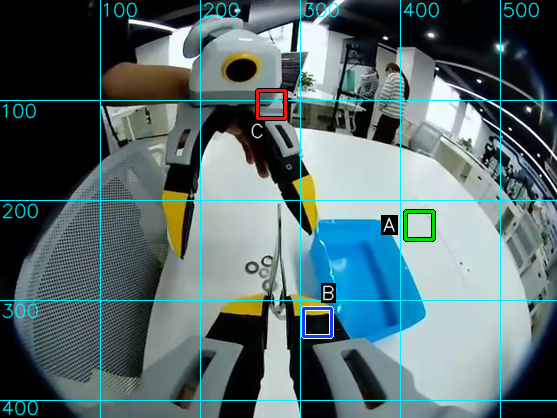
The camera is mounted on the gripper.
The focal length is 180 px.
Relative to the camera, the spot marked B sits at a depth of 7 cm.
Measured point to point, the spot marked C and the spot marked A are 41 cm apart.
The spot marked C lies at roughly 15 cm from the camera.
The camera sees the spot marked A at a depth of 34 cm.
